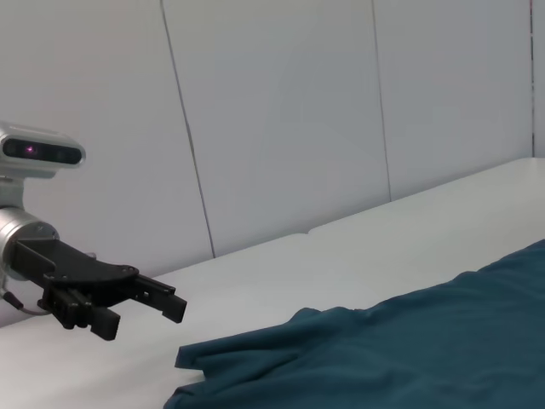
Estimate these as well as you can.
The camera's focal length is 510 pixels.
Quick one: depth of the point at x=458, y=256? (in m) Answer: 0.738 meters
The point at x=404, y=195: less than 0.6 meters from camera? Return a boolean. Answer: False
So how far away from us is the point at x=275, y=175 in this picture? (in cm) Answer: 90.1 centimeters
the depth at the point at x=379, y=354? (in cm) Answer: 53.3 centimeters
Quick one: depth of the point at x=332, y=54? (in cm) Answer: 89.6 centimeters
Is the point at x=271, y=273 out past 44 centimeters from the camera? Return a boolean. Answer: True
